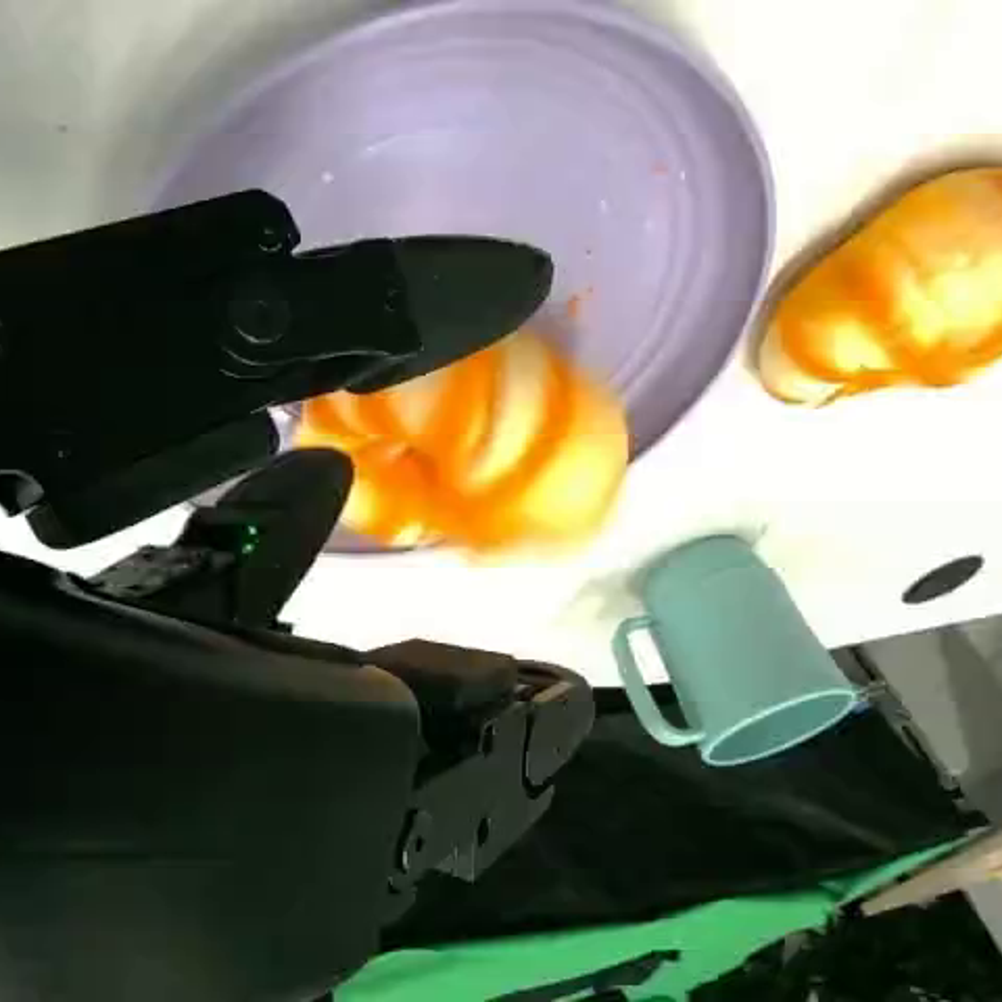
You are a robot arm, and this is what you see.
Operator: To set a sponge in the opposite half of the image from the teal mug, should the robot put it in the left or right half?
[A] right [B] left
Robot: [B] left
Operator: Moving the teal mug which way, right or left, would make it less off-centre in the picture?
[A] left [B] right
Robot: [A] left
